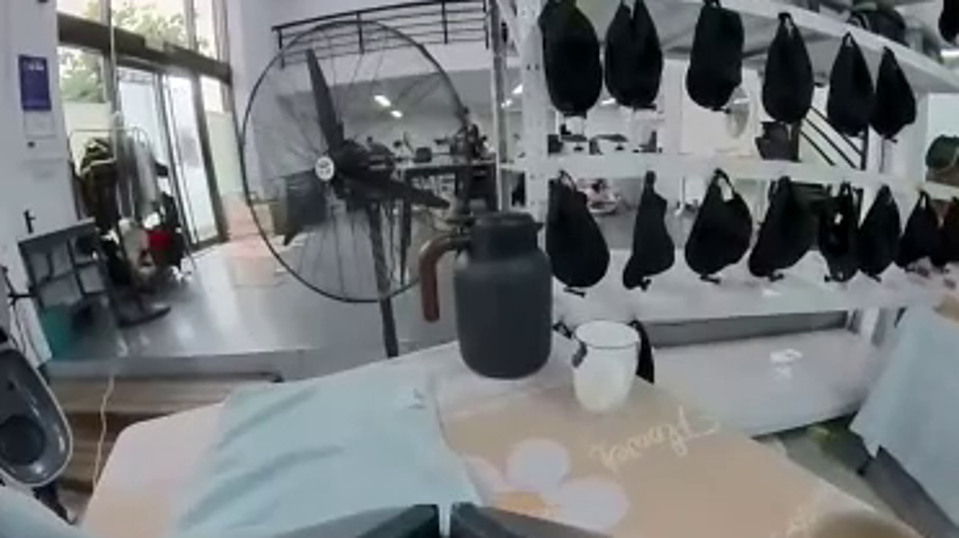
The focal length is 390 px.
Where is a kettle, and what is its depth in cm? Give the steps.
Pixel: (505, 278)
Edge pixels: (485, 213), (485, 376)
Size in the image = 376 - 213 = 163 px
Real size: about 20.7 cm
Distance = focal length * real size / size in the image = 390 * 20.7 / 163 = 49.5 cm
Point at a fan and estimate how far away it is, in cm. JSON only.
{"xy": [345, 210], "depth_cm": 108.2}
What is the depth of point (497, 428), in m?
0.429
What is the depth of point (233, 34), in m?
4.315
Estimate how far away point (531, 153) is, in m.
0.816
